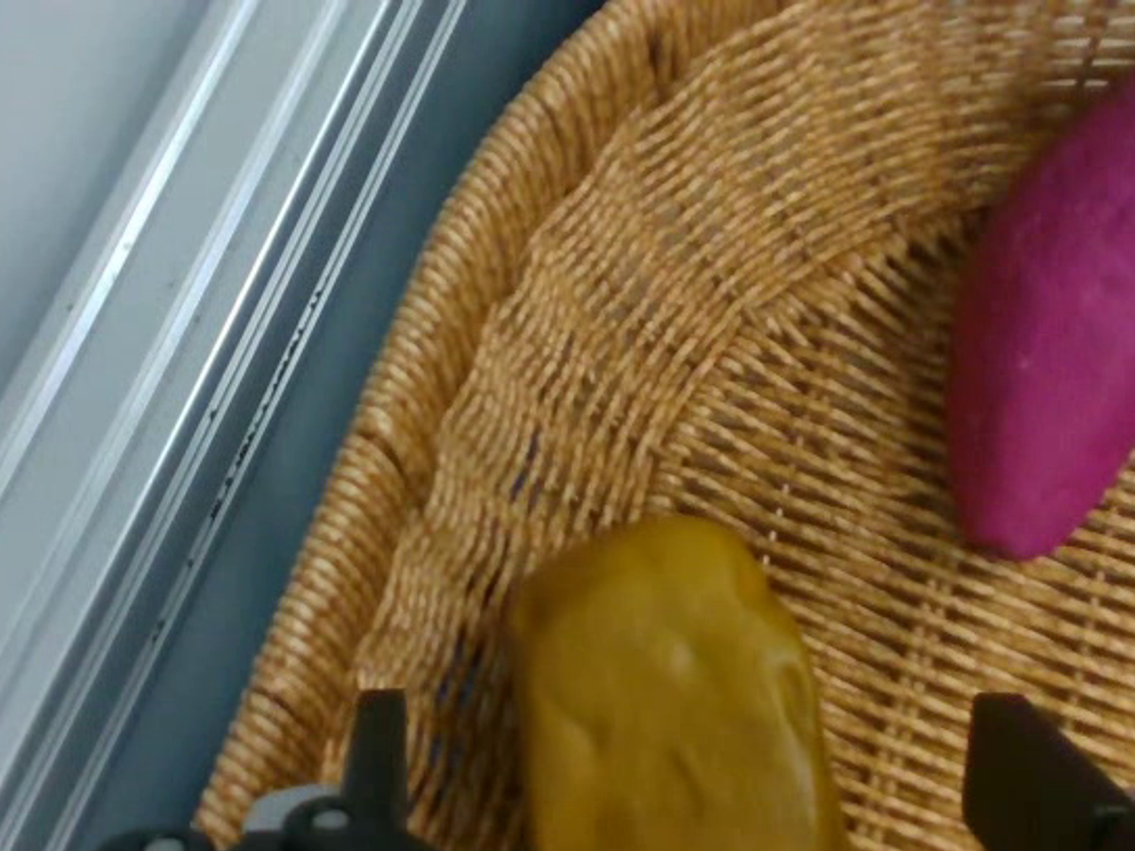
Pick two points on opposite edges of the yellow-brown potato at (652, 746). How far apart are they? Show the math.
Physical size ≈ 5.1 cm
Endpoints: (524, 779), (819, 704)
Apparent size = √((819 - 524)² + (779 - 704)²) = 304 px
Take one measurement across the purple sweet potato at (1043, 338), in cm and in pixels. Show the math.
Physical size ≈ 7.8 cm
Endpoints: (1043, 155), (1043, 553)
Apparent size = 553 - 155 = 398 px
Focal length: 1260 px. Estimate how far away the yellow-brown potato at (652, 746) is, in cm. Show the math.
Depth = focal length × physical size / apparent size = 1260 × 5.1 / 304 = 21.1 cm
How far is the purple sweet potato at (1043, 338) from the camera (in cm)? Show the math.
Depth = focal length × physical size / apparent size = 1260 × 7.8 / 398 = 24.7 cm
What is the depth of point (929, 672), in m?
0.255
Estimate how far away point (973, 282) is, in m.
0.251
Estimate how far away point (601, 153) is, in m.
0.246
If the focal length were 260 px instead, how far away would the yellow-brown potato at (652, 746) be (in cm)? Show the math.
Depth = focal length × physical size / apparent size = 260 × 5.1 / 304 = 4.4 cm
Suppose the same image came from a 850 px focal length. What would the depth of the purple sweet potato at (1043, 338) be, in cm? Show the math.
Depth = focal length × physical size / apparent size = 850 × 7.8 / 398 = 16.7 cm
